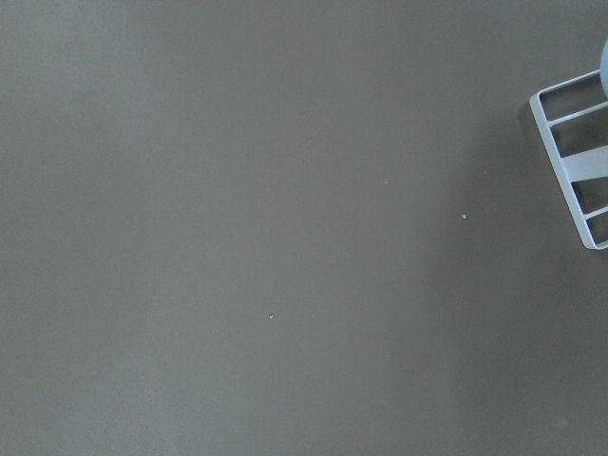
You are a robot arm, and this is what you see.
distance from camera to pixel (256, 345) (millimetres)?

372

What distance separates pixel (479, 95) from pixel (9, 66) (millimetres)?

402

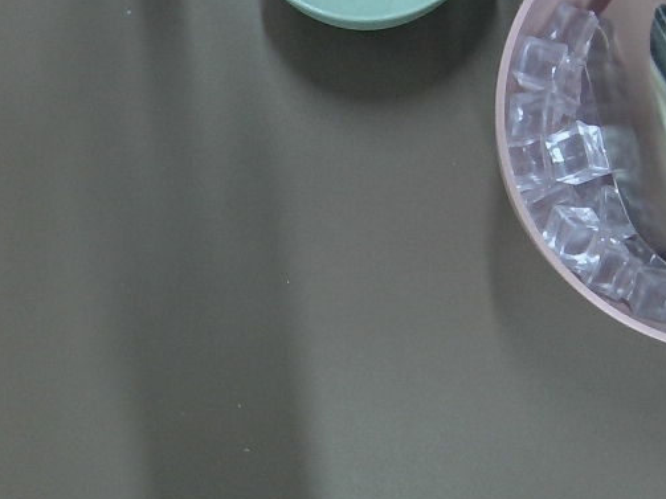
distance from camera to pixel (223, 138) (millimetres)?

354

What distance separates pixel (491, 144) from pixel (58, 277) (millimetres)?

259

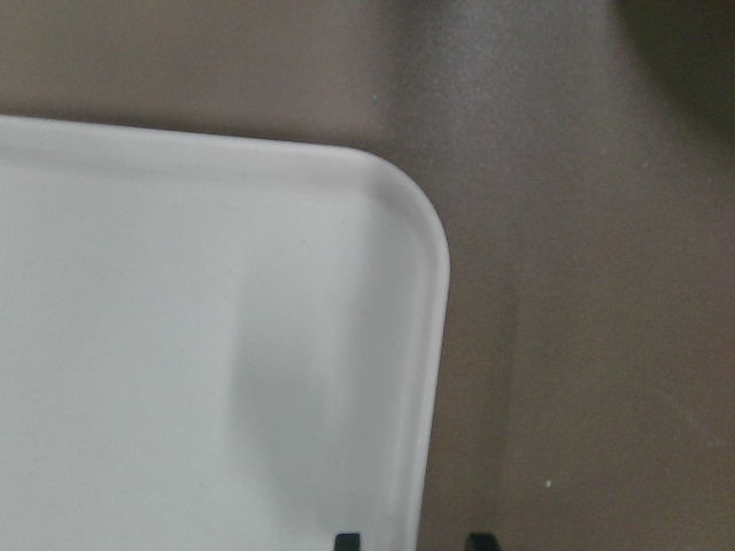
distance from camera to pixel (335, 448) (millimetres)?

158

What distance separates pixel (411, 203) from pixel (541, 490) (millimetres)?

91

